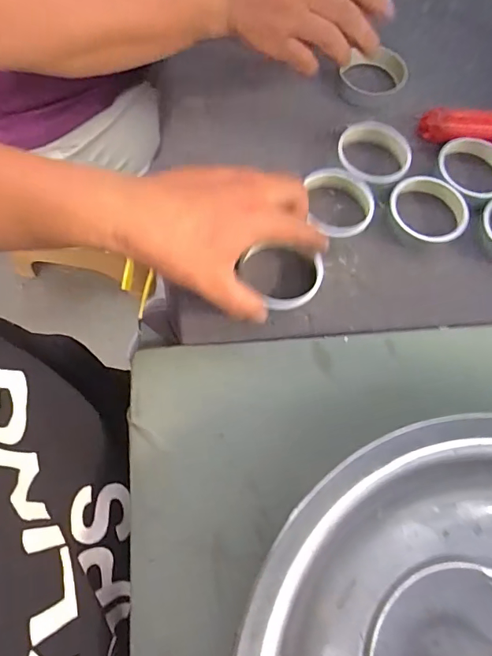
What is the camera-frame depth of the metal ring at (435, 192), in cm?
37.5
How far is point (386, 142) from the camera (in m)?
0.382
